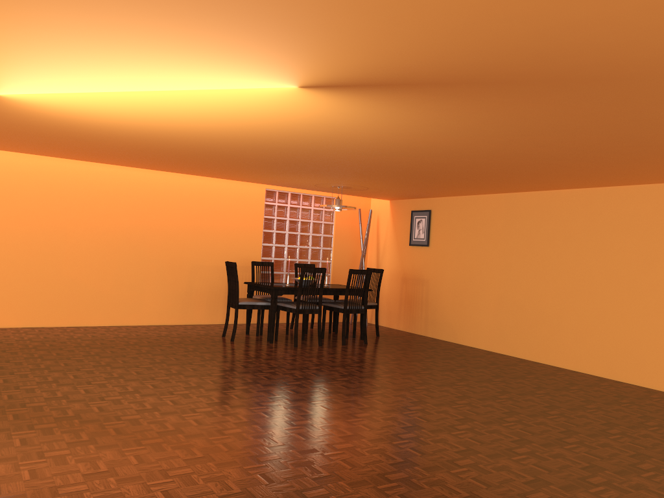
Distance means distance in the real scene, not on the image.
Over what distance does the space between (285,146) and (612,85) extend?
2.39 m

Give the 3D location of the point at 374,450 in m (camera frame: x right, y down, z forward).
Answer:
(0.21, 1.00, 2.85)

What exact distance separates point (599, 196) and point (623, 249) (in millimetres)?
545

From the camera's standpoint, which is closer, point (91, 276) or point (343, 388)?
point (343, 388)

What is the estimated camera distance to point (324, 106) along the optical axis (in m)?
2.96

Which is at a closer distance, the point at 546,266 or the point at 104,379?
the point at 104,379

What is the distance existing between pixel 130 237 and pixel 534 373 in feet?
14.5

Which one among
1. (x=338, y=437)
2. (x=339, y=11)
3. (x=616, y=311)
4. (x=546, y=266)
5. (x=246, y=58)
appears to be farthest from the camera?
(x=546, y=266)

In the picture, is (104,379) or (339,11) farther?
(104,379)

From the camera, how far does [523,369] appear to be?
5.27m

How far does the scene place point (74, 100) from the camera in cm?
318

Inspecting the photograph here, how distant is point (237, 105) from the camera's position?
3.05 m

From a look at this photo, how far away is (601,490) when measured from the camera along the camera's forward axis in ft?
8.29

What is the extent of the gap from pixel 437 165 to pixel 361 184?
5.60 feet

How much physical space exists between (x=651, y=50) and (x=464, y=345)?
4.97 m

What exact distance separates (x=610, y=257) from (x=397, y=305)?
3.01m

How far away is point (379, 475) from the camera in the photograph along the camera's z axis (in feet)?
8.32

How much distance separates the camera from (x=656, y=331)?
478cm

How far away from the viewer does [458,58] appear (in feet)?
6.97

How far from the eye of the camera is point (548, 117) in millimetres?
2881

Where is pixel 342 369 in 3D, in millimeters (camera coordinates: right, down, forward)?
(83, 1000, 4754)

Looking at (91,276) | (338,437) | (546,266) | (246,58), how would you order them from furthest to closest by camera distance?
(91,276) > (546,266) > (338,437) > (246,58)

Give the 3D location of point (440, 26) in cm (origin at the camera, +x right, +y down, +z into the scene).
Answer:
(35, -71, 184)
